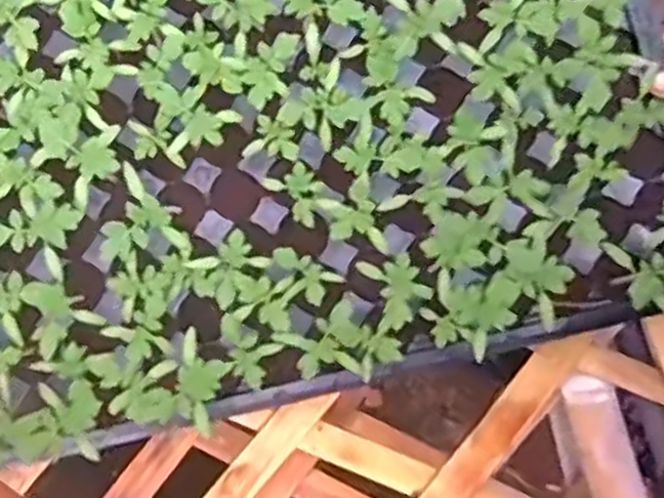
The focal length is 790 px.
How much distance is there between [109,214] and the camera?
0.49m

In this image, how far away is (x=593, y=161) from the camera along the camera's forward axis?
47.0 cm

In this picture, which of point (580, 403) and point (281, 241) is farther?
point (580, 403)

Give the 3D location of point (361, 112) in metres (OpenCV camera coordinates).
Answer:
(0.016, -0.079, 0.451)

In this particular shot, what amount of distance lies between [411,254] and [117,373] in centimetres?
17.4

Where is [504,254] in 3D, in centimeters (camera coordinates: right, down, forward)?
(9.4, 0.1, 45.9)

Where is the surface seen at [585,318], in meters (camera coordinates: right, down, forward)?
(0.149, 0.039, 0.505)

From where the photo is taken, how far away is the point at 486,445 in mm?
541

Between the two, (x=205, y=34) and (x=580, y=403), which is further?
(x=580, y=403)

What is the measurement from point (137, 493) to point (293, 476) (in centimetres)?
10.4

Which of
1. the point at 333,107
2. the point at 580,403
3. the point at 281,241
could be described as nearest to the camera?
the point at 333,107

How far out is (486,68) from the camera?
0.47 meters

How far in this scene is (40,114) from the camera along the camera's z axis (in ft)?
1.40

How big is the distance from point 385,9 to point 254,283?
7.04 inches

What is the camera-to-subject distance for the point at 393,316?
45.0 cm

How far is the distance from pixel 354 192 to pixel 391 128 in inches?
1.84

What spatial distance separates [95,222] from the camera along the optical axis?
1.609ft

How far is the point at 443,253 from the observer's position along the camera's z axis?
0.46m

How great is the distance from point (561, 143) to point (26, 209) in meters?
0.31

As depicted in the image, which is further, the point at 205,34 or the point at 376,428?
the point at 376,428

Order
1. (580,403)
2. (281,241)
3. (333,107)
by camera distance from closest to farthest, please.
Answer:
1. (333,107)
2. (281,241)
3. (580,403)

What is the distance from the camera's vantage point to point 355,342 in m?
0.46

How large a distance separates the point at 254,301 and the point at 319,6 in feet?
0.57
